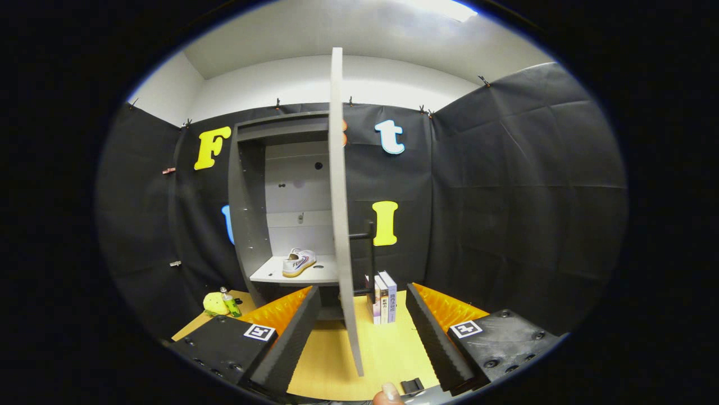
### Need depth of the spot @ x=297, y=261 from the camera. (in inches)
about 23.3 inches

### I'd like the distance from the camera to the spot @ x=230, y=302. (in inches)
about 21.5 inches

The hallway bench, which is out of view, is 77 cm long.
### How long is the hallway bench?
The hallway bench is 77 cm long.

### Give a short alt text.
Gripper view of a grey cabinet against black curtains

### Straight-line distance, the spot @ x=230, y=302 to the spot at x=465, y=291, in inches?
about 48.5 inches

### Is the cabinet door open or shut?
The cabinet door is open.

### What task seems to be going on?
The gripper seems to be opening or closing a cabinet that has footwear inside, or handling what's in it.

### Tell me the distance between the camera and the shoe cabinet @ x=255, y=225. (in inches)
about 25.6 inches

